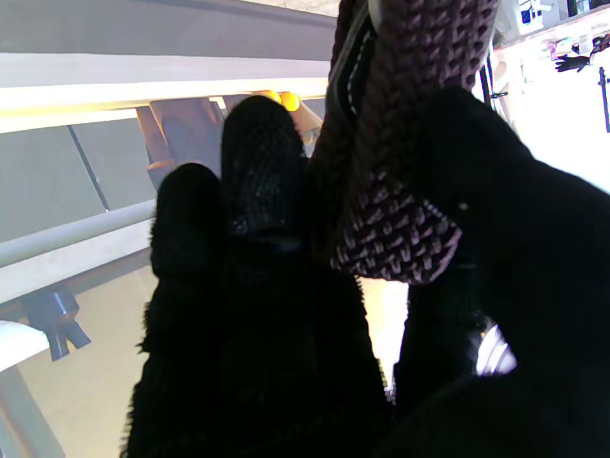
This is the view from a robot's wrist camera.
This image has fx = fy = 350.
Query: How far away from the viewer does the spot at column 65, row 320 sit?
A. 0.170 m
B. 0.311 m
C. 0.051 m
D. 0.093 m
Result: B
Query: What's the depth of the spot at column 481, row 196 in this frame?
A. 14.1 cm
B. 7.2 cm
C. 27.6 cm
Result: B
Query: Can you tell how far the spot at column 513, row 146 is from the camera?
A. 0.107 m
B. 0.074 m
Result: B
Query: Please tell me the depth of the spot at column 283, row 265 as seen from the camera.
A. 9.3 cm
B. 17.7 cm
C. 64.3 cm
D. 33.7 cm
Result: A
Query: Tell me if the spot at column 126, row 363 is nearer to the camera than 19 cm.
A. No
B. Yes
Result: A
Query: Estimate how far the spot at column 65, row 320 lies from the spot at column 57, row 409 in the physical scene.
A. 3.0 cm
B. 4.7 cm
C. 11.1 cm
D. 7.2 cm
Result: D
